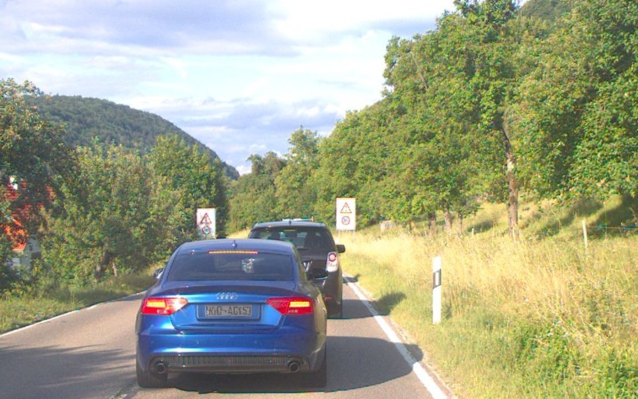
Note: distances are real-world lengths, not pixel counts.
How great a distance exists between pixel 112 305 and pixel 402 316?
25.4 feet

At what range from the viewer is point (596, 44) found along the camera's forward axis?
26.0m

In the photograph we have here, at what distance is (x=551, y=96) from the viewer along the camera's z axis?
25530mm

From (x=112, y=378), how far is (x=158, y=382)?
1.27 meters

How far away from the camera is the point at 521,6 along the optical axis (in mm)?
31607

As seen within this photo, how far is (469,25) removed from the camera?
31.0 metres

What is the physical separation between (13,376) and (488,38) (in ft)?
72.0

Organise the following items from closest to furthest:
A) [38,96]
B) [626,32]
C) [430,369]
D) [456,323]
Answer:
[430,369]
[456,323]
[626,32]
[38,96]

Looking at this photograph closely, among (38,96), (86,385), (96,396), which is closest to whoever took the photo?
(96,396)

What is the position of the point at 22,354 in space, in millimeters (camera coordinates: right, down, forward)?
(-3776, 1883, 13652)

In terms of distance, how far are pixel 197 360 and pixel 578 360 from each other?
3641mm

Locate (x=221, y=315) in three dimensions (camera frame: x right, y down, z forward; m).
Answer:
(-0.87, 0.98, 9.46)

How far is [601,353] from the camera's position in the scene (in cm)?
976

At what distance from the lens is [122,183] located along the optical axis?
157 feet

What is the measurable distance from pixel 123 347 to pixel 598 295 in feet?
20.5

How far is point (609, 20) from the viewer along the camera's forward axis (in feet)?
76.6

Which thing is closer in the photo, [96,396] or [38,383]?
[96,396]

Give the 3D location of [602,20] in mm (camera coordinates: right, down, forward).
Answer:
(6210, -3713, 23320)

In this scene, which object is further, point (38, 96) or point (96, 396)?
point (38, 96)

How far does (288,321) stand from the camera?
946 centimetres

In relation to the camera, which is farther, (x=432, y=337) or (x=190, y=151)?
(x=190, y=151)

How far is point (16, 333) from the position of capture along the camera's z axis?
16.9 meters

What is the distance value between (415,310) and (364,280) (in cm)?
1144
